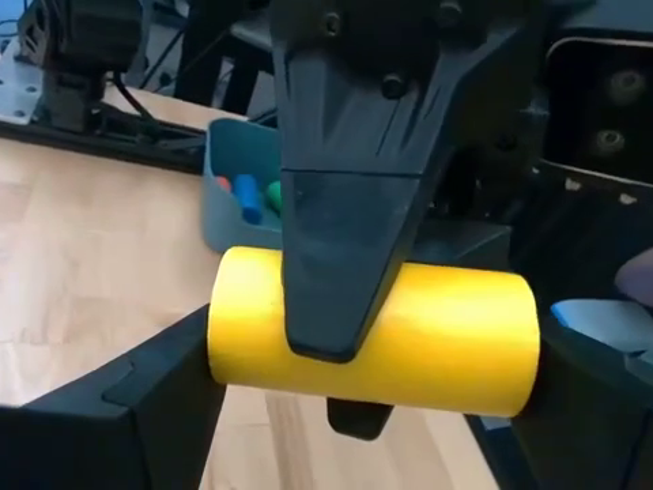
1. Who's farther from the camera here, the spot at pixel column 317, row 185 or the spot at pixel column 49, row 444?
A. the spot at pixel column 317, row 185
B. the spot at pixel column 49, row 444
A.
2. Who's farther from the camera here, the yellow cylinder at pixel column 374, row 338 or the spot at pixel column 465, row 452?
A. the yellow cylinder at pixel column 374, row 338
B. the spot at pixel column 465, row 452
B.
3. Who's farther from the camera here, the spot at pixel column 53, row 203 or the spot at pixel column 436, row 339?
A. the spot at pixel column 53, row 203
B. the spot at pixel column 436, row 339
A.
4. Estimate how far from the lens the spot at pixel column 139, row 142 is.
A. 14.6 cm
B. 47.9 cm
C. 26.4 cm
B.
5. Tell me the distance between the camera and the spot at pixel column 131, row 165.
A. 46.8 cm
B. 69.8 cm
A.
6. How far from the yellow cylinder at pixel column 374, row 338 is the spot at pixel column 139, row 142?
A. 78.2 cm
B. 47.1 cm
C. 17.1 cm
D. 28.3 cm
B.
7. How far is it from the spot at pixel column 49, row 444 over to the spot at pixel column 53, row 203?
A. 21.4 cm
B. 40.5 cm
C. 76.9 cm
B.
